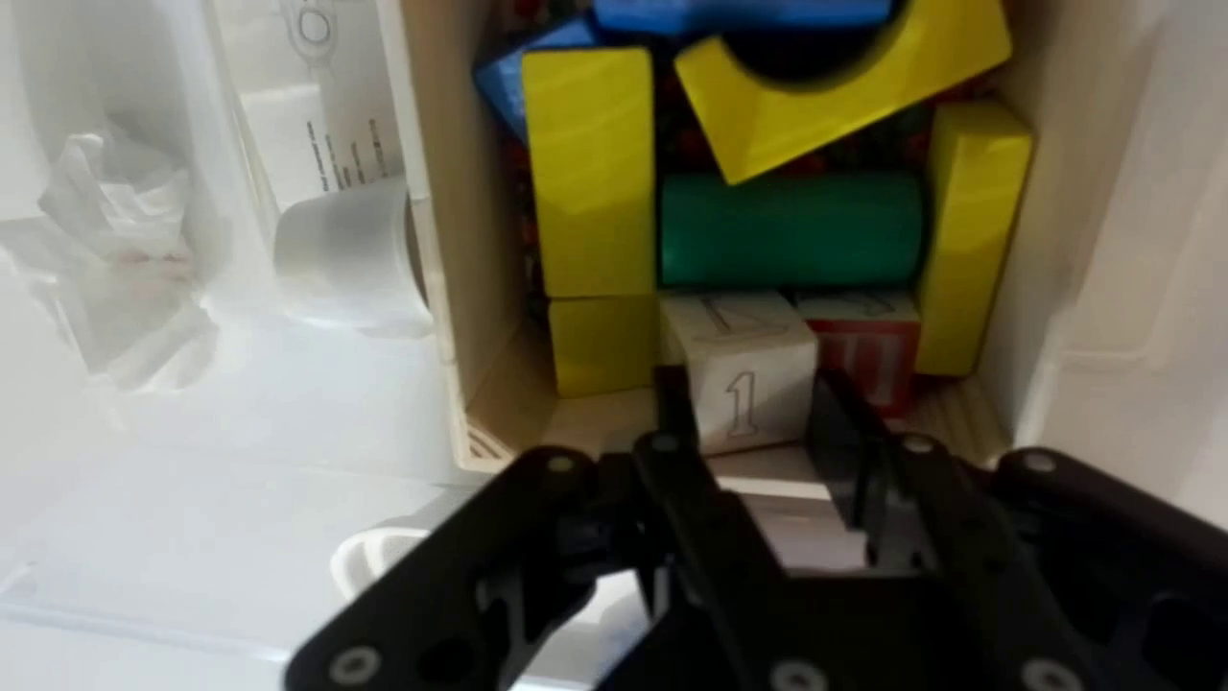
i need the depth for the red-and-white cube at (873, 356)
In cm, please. 16.9cm
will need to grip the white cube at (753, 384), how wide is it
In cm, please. 3.1cm
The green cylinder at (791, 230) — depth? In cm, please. 16.7cm
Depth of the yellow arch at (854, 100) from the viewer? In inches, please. 5.9in
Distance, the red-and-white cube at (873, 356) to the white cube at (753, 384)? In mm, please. 31mm
